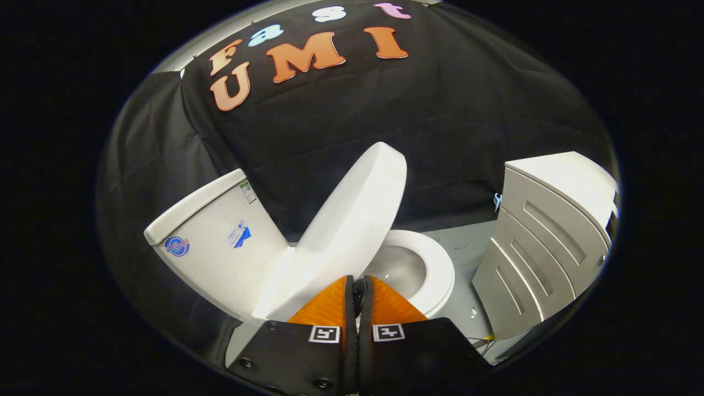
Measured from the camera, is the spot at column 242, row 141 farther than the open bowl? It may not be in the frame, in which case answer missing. yes
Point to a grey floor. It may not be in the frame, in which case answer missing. column 468, row 247
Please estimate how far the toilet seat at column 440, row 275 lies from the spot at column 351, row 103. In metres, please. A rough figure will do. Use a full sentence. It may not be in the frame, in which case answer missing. In the real scene, the toilet seat at column 440, row 275 and the spot at column 351, row 103 are separated by 0.99 meters, point to point.
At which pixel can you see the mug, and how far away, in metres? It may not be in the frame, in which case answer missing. missing
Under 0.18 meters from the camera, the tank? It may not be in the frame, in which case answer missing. no
